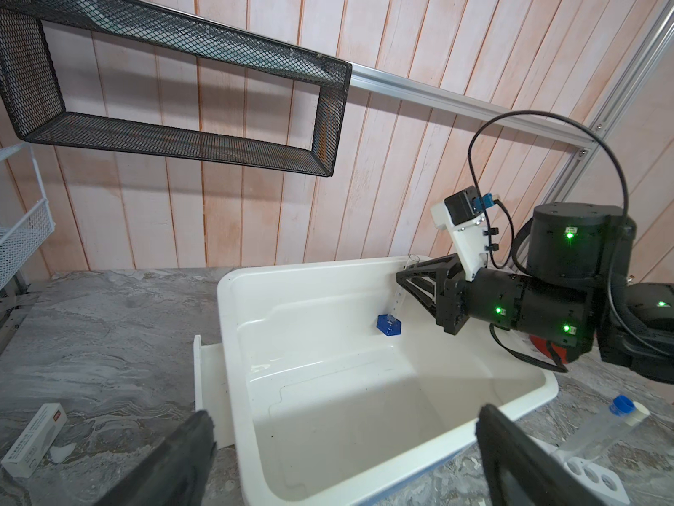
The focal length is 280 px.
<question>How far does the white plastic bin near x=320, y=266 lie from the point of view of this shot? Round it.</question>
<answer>15 in.</answer>
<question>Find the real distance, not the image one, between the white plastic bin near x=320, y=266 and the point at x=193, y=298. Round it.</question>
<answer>11 in.</answer>
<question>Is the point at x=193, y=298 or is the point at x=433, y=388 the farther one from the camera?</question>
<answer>The point at x=193, y=298.</answer>
